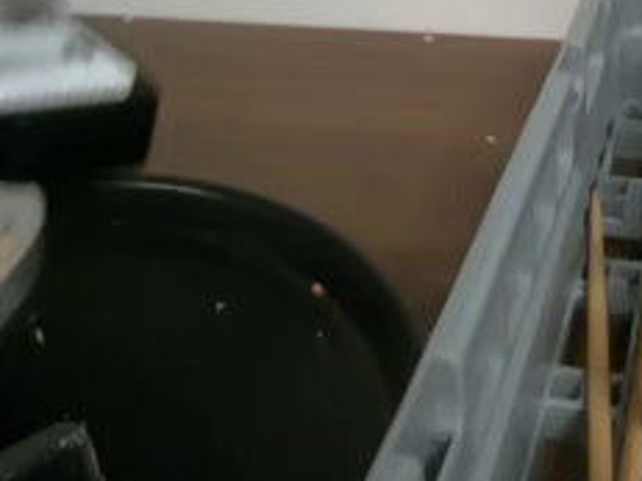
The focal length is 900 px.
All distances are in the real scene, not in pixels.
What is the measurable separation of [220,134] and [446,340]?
0.35 m

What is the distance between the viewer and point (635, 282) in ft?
1.19

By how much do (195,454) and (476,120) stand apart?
0.893ft

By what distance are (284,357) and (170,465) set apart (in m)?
0.06

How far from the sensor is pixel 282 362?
1.220ft

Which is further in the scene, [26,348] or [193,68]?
[193,68]

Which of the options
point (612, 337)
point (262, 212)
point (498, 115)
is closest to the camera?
point (612, 337)

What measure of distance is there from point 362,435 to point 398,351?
3.2 centimetres

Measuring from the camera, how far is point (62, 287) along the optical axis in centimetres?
43.5

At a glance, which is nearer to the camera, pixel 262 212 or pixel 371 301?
pixel 371 301

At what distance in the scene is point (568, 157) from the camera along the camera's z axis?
0.34 meters

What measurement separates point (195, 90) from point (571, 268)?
32.6cm

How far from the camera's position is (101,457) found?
1.145ft

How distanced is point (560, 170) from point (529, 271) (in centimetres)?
5.5

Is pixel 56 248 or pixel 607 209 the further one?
pixel 56 248

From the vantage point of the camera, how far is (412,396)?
0.21 m

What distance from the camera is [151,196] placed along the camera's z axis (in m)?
0.45

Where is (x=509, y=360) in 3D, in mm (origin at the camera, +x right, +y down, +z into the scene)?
(55, 35, 263)

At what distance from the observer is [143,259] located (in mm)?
443

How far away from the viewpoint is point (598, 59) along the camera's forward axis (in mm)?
396

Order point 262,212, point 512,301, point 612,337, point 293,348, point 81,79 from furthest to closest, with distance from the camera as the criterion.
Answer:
point 262,212, point 293,348, point 612,337, point 512,301, point 81,79

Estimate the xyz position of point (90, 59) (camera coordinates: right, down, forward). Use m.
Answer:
(-0.055, -0.045, 0.234)

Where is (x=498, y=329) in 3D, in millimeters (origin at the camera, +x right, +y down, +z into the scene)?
(49, 25, 247)
